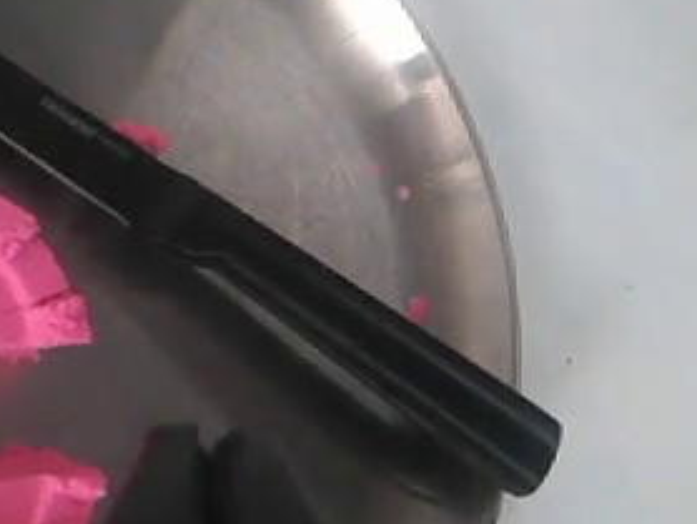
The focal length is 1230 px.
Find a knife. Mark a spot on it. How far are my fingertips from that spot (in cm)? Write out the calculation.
Where the fingertips would meet: pixel (212, 518), depth: about 12.0 cm
Knife: pixel (485, 427), depth: about 30.3 cm
Forward = object depth - fingertip depth = 30.3 - 12.0 = 18.3 cm
Right of the fingertips: about 6.9 cm
Down from the fingertips: about 2.6 cm
Straight-line distance = sqrt(forward^2 + right^2 + down^2) = sqrt(18.3^2 + 6.9^2 + 2.6^2) = 19.7 cm
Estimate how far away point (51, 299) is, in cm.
26.3
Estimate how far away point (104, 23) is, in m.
0.322
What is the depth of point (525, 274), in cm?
36.0
